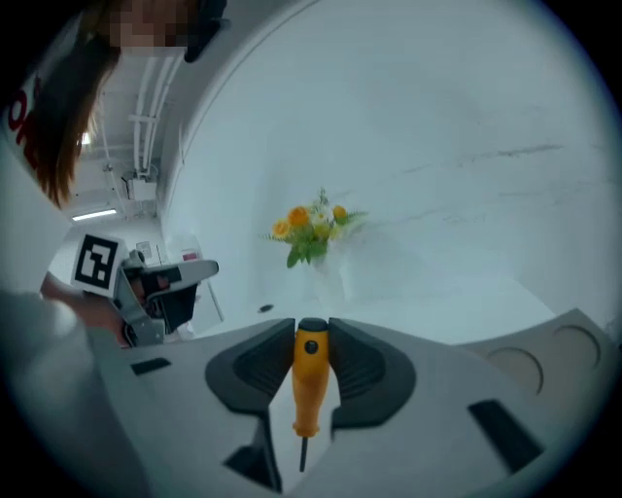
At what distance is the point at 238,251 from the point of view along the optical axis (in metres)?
0.650

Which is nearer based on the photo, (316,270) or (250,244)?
(316,270)

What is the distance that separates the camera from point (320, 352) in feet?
0.314

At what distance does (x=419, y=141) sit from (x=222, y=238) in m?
0.885

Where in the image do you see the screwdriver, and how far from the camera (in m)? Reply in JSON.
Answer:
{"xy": [309, 374], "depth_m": 0.094}

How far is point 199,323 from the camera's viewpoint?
2.767ft

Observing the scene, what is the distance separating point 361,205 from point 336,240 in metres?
0.111

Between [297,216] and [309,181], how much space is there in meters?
0.184

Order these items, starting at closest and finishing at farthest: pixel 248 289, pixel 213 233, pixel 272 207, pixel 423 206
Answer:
pixel 423 206 → pixel 272 207 → pixel 248 289 → pixel 213 233

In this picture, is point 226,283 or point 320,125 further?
point 226,283

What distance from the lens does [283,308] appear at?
0.493 meters

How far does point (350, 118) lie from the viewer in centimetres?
28.9

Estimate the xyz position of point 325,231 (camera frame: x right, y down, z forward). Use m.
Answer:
(0.027, -0.036, 0.311)

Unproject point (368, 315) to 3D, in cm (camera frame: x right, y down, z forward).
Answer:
(13.6, 16.3, 32.4)

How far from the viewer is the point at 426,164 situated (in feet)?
0.793

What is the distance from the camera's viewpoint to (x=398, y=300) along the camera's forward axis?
33.2 centimetres

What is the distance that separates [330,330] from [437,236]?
1.058 feet

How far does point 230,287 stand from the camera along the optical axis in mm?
785
